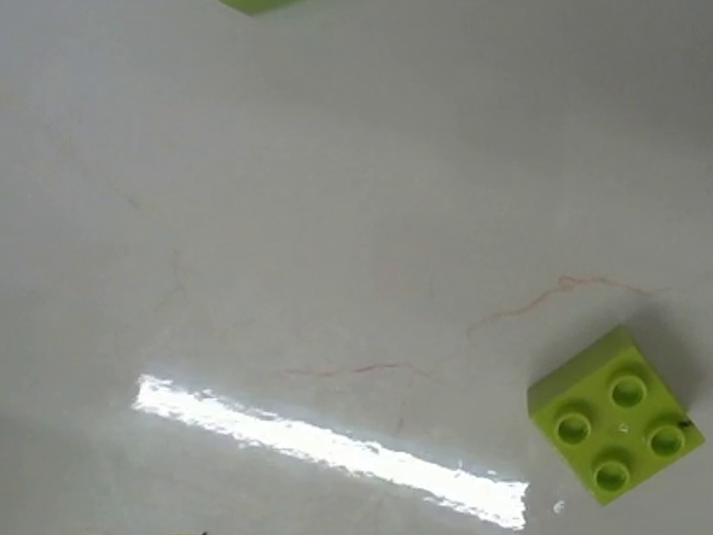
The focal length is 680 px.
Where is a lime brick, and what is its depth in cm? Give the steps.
Pixel: (615, 414)
Endpoints: (569, 359), (651, 477)
Size in the image = sqrt((651 - 569)^2 + (477 - 359)^2) = 144 px
Physical size ≈ 3.6 cm
Distance = focal length * physical size / size in the image = 680 * 3.6 / 144 = 17.0 cm
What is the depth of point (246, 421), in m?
0.20
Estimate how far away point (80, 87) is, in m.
0.18
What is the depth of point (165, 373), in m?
0.20
